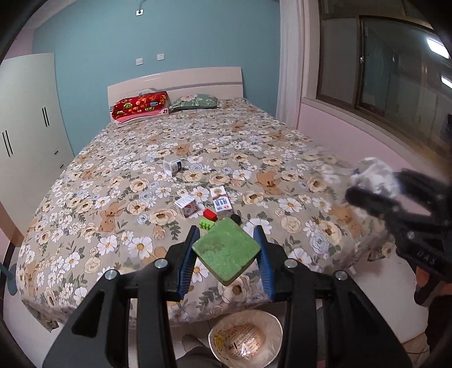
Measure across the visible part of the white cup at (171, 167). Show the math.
Physical size ≈ 8.1 cm
Edge pixels: (163, 168), (182, 167)
Size in pixels = √((182 − 163)² + (168 − 167)²) = 19 px
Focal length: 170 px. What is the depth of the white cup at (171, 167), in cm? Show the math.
Depth = focal length × physical size ÷ size in pixels = 170 × 8.1 ÷ 19 = 72.5 cm
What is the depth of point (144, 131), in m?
1.266
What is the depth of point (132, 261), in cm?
38.4
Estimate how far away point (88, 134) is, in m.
1.791
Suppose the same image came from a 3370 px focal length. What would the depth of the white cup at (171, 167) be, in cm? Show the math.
Depth = focal length × physical size ÷ size in pixels = 3370 × 8.1 ÷ 19 = 1436.7 cm
